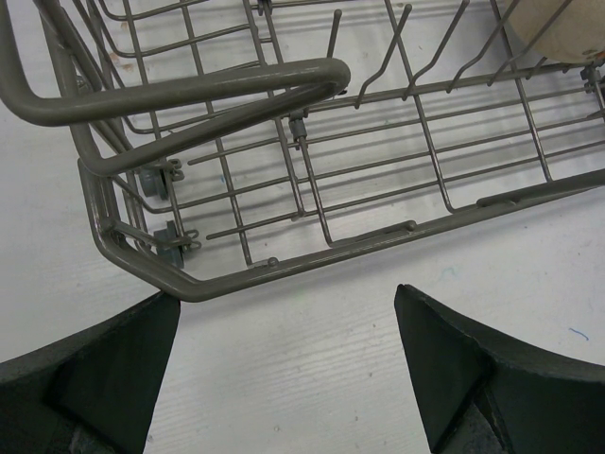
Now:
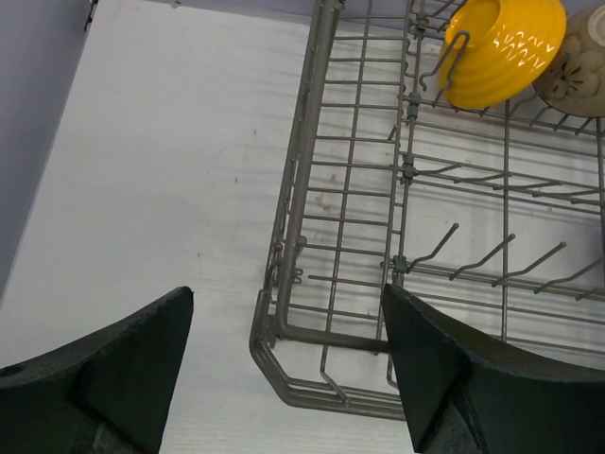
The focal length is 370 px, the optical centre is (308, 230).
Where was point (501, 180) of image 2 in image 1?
out of view
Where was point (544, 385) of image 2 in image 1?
on the gripper
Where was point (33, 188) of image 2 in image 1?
out of view
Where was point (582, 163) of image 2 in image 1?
out of view
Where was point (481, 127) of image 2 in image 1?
out of view
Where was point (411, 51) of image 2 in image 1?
out of view
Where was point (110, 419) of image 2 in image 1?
on the gripper
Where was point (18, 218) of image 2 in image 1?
out of view
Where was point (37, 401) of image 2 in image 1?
on the gripper
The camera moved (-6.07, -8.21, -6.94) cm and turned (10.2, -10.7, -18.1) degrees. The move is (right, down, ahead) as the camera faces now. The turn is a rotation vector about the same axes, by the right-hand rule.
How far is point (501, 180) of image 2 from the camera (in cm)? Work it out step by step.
Same point in image 1: out of view, so can't triangulate
Depth ≈ 42.1 cm
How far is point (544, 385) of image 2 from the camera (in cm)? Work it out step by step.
Same point in image 1: it moves with the camera, so can't triangulate
Depth ≈ 5.0 cm
